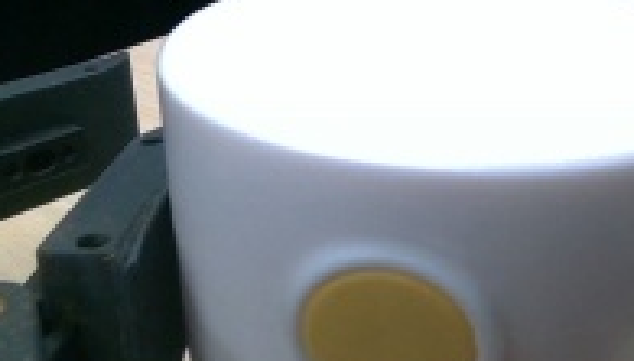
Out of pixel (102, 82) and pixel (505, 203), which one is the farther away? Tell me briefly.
Checking pixel (102, 82) against pixel (505, 203), the farther from the camera turns out to be pixel (102, 82).
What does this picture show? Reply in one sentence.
A close-up of a large, smooth white rounded object with a yellowish round spot on its side, next to dark gripper-like parts on the left.
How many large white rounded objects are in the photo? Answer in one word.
One
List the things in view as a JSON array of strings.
["white rounded object", "yellowish round spot", "dark gripper-like parts", "light tan surface"]
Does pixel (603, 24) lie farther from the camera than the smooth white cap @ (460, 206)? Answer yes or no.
Yes.
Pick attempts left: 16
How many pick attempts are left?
There are 16 pick attempts left.
